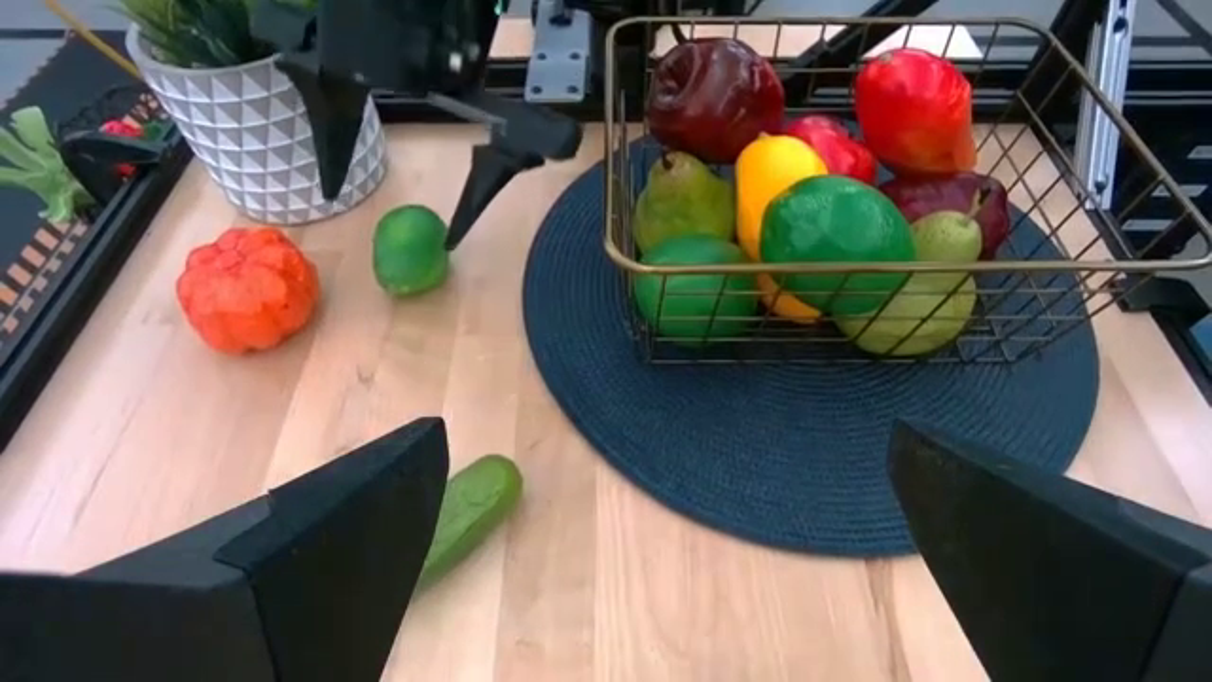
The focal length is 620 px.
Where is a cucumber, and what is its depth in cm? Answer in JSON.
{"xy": [481, 495], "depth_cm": 30.4}
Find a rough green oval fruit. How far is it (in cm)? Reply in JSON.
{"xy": [409, 230], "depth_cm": 39.2}
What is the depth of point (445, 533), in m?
0.29
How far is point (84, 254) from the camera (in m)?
0.42
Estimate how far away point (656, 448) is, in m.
0.35
